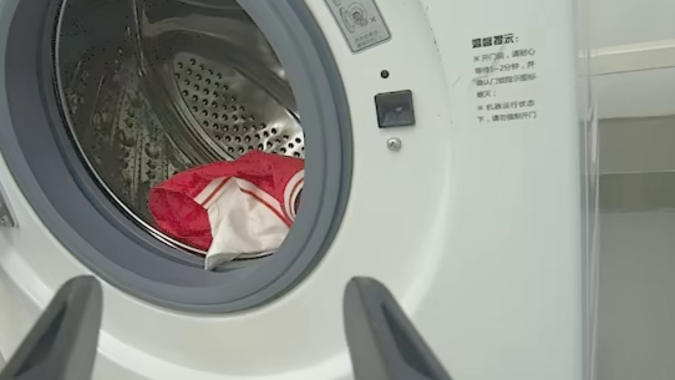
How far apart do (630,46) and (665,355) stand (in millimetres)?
456

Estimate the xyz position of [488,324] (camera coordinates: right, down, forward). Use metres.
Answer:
(0.087, 0.080, 0.384)

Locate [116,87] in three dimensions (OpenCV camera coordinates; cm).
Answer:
(-25.2, -11.9, 66.5)

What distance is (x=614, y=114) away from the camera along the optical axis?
1066mm

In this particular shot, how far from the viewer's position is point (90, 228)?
0.510 m

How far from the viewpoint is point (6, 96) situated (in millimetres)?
448

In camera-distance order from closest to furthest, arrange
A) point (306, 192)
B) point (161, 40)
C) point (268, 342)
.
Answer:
point (306, 192)
point (268, 342)
point (161, 40)

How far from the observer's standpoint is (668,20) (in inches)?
37.86

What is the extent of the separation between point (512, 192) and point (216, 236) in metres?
0.281

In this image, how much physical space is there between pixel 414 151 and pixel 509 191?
0.056 m

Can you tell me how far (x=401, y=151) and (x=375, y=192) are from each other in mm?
33

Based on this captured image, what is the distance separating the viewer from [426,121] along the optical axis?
0.356 meters

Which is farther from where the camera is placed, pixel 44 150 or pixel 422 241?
pixel 44 150

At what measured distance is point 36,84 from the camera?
1.551 feet

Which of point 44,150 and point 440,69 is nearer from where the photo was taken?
point 440,69

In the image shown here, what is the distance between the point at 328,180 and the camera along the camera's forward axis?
0.394 m

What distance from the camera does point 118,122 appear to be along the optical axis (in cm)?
67.7

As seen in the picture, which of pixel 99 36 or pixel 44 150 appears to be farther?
pixel 99 36

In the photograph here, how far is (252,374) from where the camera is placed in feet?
1.622

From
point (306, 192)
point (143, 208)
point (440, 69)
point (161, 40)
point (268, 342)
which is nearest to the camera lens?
point (440, 69)

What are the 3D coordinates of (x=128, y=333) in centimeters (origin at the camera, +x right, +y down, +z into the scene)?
(-18.8, 13.1, 52.5)

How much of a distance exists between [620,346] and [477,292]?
0.497 metres

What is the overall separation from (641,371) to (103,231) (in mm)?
607
